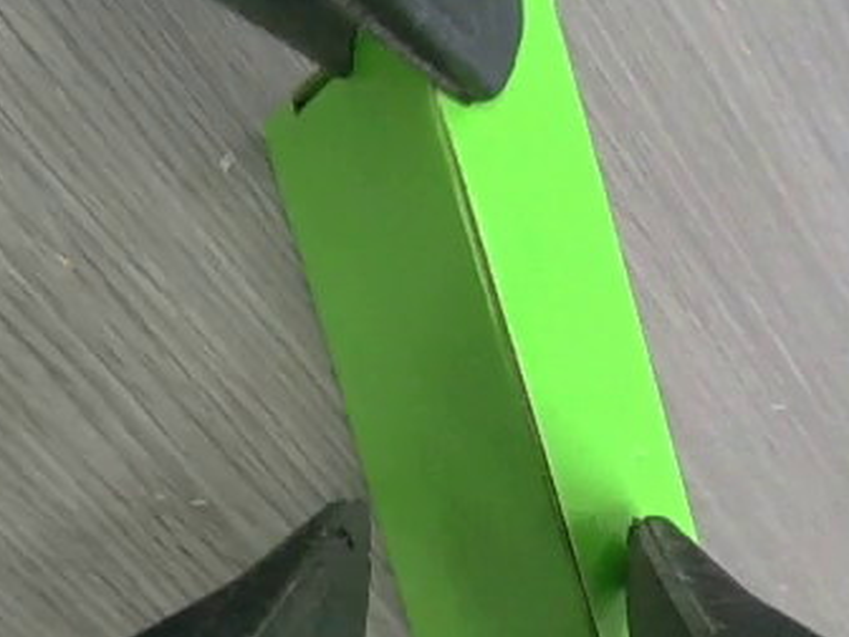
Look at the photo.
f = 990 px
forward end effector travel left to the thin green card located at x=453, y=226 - 3 cm
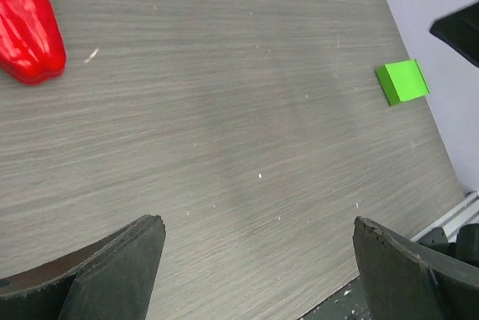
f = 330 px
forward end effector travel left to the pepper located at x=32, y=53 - 18 cm
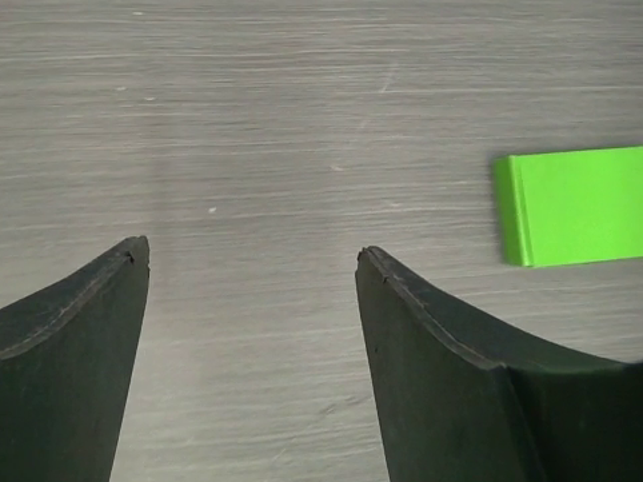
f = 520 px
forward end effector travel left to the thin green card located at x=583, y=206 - 15 cm
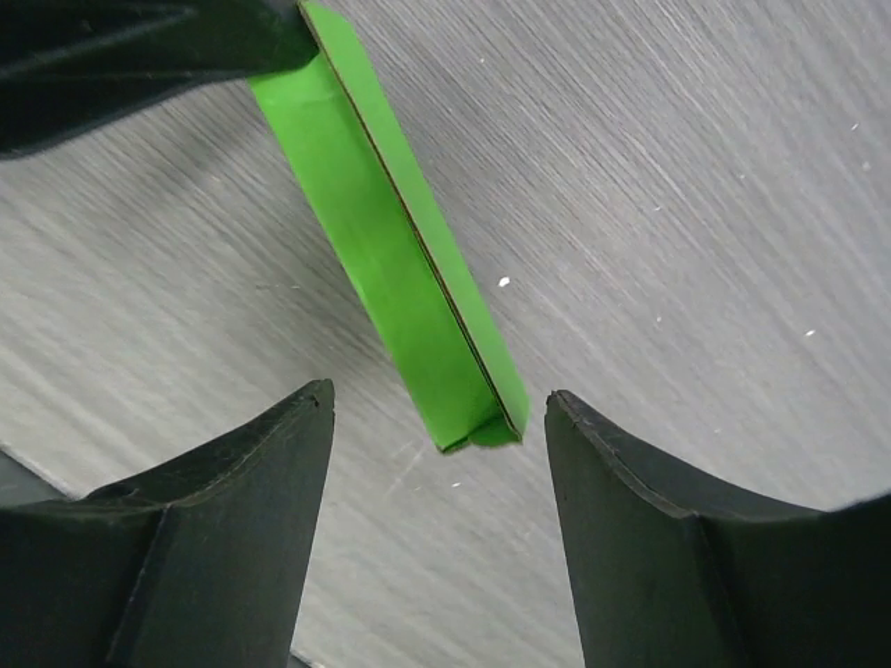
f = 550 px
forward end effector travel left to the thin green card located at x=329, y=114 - 6 cm
